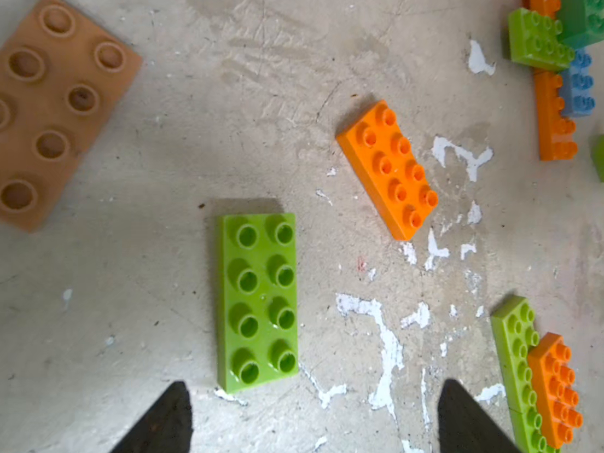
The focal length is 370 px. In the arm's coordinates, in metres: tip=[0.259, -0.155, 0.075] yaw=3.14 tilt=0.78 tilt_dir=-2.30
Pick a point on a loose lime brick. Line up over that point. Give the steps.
Loose lime brick: pixel (259, 299)
Going straight down, the gripper lands at: (240, 346)
Gap right in the image ~ 0.008 m
Gap up in the image ~ 0.016 m
Image right, in the arm's axes = (cos(yaw), sin(yaw)) = (cos(3.14), sin(3.14)) = (-1.000, 0.002)
Image up, in the arm's axes = (-sin(yaw), cos(yaw)) = (-0.002, -1.000)
Move = gap right * image right + gap up * image up = 0.008 * (-1.000, 0.002) + 0.016 * (-0.002, -1.000) = (-0.008, -0.016) m
Target = tip + move = (0.259, -0.155) + (-0.008, -0.016) = (0.251, -0.171) m
Length of the move = sqrt((-0.008)**2 + (-0.016)**2) = 0.018 m
Lined up before moving (within 0.02 m)? 0.018 < 0.02, so yes
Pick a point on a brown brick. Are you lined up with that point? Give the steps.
Brown brick: pixel (23, 110)
Going straight down, the gripper lands at: (240, 346)
Gap right in the image ~ -0.069 m
Gap up in the image ~ 0.075 m
Image right, in the arm's axes = (cos(yaw), sin(yaw)) = (cos(3.14), sin(3.14)) = (-1.000, 0.002)
Image up, in the arm's axes = (-sin(yaw), cos(yaw)) = (-0.002, -1.000)
Move = gap right * image right + gap up * image up = -0.069 * (-1.000, 0.002) + 0.075 * (-0.002, -1.000) = (0.069, -0.075) m
Target = tip + move = (0.259, -0.155) + (0.069, -0.075) = (0.328, -0.230) m
Length of the move = sqrt(0.069**2 + (-0.075)**2) = 0.102 m
Lined up (within 0.02 m)? 0.102 >= 0.02, so no
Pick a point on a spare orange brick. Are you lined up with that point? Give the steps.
Spare orange brick: pixel (390, 170)
Going straight down, the gripper lands at: (240, 346)
Gap right in the image ~ 0.074 m
Gap up in the image ~ 0.068 m
Image right, in the arm's axes = (cos(yaw), sin(yaw)) = (cos(3.14), sin(3.14)) = (-1.000, 0.002)
Image up, in the arm's axes = (-sin(yaw), cos(yaw)) = (-0.002, -1.000)
Move = gap right * image right + gap up * image up = 0.074 * (-1.000, 0.002) + 0.068 * (-0.002, -1.000) = (-0.074, -0.068) m
Target = tip + move = (0.259, -0.155) + (-0.074, -0.068) = (0.185, -0.223) m
Length of the move = sqrt((-0.074)**2 + (-0.068)**2) = 0.100 m
Lined up (within 0.02 m)? 0.100 >= 0.02, so no
